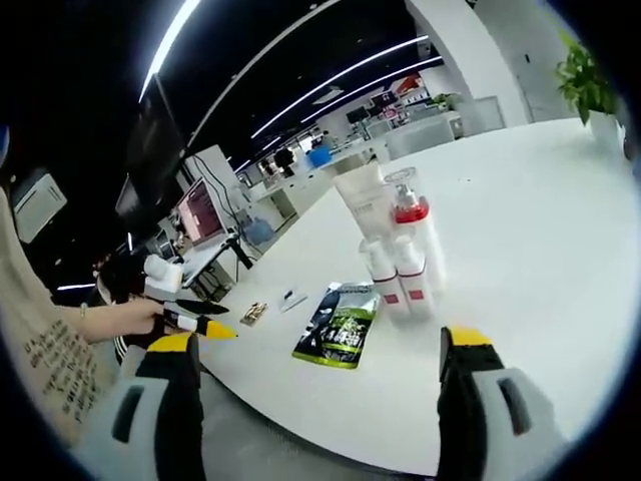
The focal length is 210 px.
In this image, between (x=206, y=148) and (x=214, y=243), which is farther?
(x=206, y=148)

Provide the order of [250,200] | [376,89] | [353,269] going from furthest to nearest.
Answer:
[376,89], [250,200], [353,269]

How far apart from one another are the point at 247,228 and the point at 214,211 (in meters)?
3.064

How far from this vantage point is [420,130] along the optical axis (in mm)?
971

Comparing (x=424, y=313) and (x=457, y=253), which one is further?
(x=457, y=253)

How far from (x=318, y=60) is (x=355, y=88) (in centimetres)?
196.9

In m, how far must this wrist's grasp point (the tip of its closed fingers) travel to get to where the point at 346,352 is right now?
0.147

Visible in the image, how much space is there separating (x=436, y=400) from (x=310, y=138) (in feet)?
18.604

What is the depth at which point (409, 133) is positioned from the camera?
1022mm

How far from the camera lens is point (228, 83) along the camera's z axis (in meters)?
2.358

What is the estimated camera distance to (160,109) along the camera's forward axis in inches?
16.15

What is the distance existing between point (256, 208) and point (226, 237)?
3.191 meters

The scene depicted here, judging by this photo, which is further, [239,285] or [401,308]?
[239,285]

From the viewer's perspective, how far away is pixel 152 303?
26.2cm

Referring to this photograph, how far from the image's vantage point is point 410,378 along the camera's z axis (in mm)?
170

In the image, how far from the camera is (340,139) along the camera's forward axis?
502.8cm

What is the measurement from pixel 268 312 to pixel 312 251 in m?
0.216

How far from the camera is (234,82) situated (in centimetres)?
229.4

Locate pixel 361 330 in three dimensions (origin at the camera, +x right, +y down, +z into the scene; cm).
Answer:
(5.7, 12.2, 26.2)

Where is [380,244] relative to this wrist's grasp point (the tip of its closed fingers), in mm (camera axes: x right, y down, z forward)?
(50, -51, 76)

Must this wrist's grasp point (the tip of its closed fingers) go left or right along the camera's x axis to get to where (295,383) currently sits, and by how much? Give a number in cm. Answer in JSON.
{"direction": "left", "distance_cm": 4.2}

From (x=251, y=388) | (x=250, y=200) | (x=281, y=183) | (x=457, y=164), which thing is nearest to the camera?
(x=251, y=388)

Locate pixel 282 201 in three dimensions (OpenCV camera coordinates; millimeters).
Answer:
(-669, -710, 3870)

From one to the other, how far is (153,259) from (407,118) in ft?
15.587

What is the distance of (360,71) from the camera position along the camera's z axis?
3866 millimetres

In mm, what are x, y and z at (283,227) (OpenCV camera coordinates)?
(-635, -216, 3815)

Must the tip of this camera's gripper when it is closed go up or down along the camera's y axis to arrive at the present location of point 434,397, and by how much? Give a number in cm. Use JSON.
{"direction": "down", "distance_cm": 9.5}
